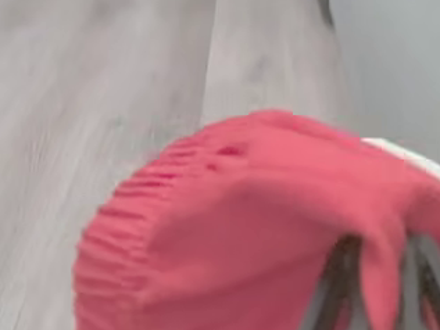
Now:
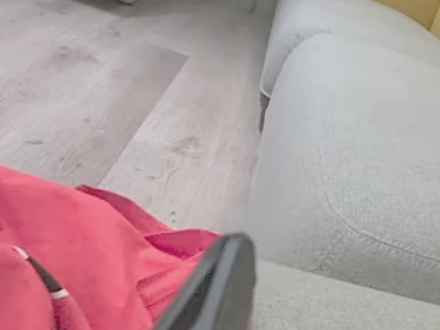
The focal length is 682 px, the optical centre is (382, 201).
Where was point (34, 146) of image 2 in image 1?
[116, 127]
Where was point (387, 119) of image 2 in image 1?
out of view
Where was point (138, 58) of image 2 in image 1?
out of view
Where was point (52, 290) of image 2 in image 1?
out of view
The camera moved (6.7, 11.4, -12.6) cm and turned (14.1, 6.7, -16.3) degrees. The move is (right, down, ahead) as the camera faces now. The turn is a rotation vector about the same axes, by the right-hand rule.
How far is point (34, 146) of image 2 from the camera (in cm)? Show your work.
In image 1: (116, 127)
Lens distortion: small
Corrected for the turn = (116, 127) rotated by (-14.1, -6.7, 16.3) degrees = (33, 207)
Parallax in y = 207 - 146 = 61 px
Pixels from centre = 207 - 201 = 6 px
Depth = (focal length * move down - pixels from centre * move ahead) / parallax = (682 * 11.4 - 6 * (-12.6)) / 61 = (7774.8 - (-75.6)) / 61 = 7850.4 / 61 = 128.7 cm
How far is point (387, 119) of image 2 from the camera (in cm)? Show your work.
In image 1: out of view, so can't triangulate
Depth ≈ 93.3 cm
